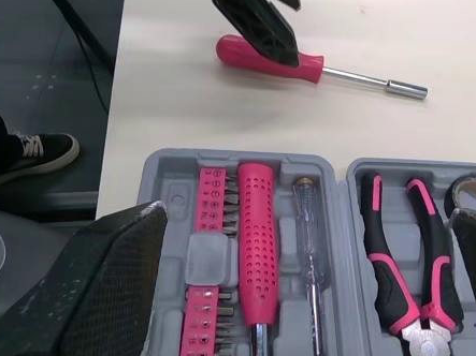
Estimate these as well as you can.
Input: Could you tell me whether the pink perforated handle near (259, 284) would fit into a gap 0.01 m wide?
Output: no
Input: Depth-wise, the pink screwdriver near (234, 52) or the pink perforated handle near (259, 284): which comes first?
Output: the pink perforated handle
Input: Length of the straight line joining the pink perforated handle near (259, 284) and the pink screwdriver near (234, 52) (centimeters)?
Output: 19.6 cm
